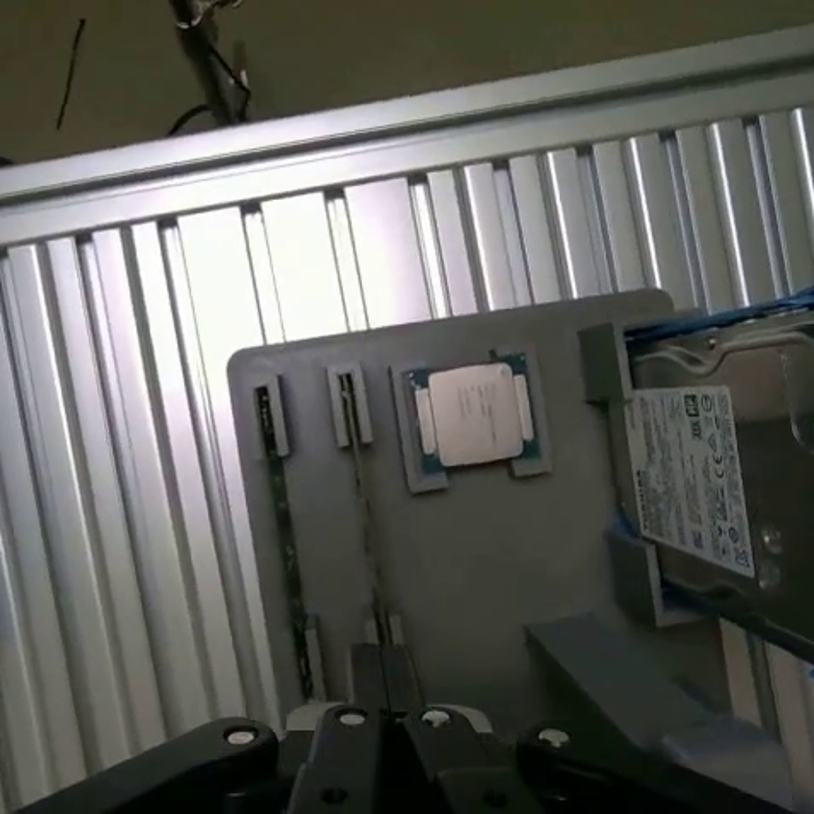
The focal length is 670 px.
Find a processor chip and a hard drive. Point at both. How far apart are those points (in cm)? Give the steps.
Processor chip: at (473, 417), depth ≈ 29.4 cm
Hard drive: at (738, 490), depth ≈ 21.2 cm
Offset in the image plane ≈ 7.0 cm
Depth offset = 29.4 - 21.2 = 8.2 cm
Total distance = √(offset in the image plane² + depth offset²) = √(7.0² + 8.2²) = 10.8 cm
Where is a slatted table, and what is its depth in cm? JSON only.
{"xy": [159, 337], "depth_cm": 31.5}
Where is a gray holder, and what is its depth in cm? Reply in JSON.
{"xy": [465, 577], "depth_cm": 30.7}
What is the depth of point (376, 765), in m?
0.093
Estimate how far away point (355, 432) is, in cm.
28.0
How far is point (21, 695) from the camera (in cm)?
31.3
